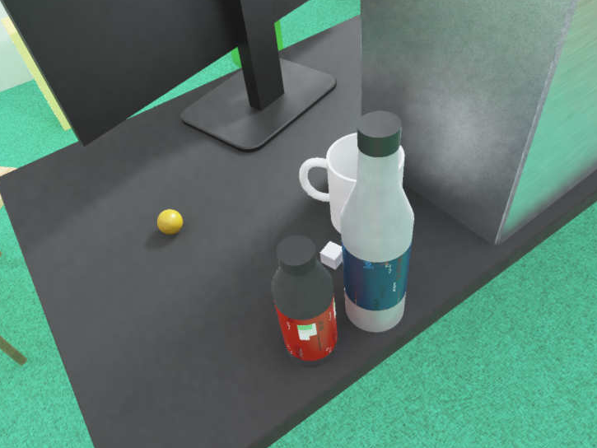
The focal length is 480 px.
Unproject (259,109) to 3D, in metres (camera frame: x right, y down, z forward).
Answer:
(-0.060, -0.177, 0.738)

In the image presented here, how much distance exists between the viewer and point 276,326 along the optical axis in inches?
19.41

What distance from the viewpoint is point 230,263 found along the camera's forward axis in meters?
0.556

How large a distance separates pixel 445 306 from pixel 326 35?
0.600m

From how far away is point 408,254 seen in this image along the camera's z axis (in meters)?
0.408

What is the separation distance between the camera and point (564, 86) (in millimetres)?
401

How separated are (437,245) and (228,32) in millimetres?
400

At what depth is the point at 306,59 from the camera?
846 millimetres

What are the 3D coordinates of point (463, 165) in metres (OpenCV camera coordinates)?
(0.174, -0.062, 0.508)

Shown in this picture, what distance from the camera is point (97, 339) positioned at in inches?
19.87

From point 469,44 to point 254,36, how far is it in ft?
1.092

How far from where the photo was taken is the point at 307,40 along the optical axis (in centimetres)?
89.2

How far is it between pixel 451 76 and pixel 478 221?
166 millimetres

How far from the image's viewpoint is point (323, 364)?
458mm

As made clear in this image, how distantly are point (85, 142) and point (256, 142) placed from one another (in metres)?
0.232

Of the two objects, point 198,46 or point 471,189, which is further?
point 198,46

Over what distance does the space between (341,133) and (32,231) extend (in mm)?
443

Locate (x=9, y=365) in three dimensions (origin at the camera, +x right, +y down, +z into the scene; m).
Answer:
(-0.920, 0.450, 1.498)

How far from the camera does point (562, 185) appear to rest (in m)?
0.548
